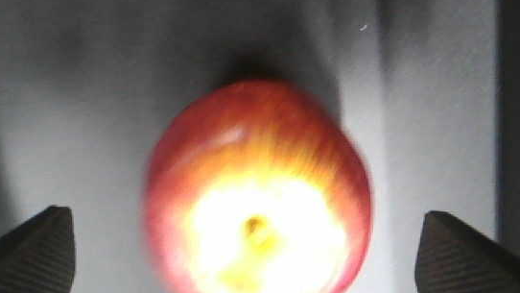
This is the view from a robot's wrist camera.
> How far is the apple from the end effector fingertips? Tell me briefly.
Measured from the fingertips, the apple is 1.9 centimetres away.
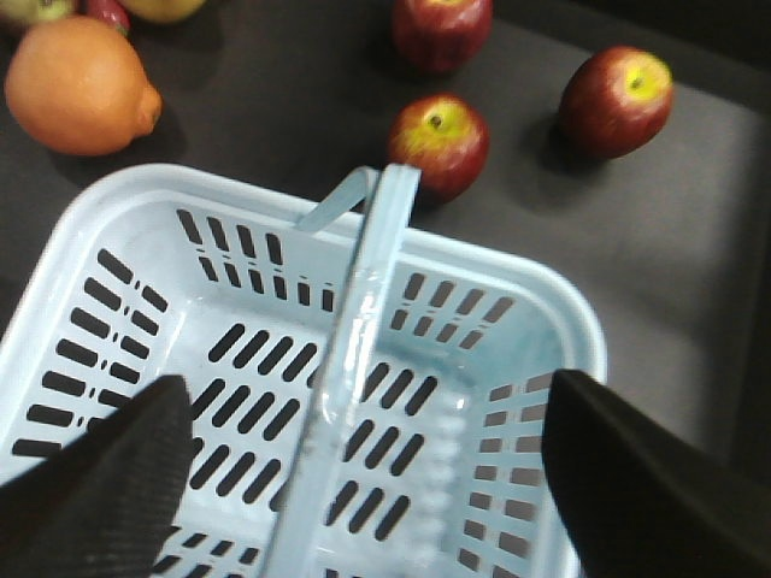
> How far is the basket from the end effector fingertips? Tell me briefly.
Measured from the fingertips, the basket is 28.0 centimetres away.
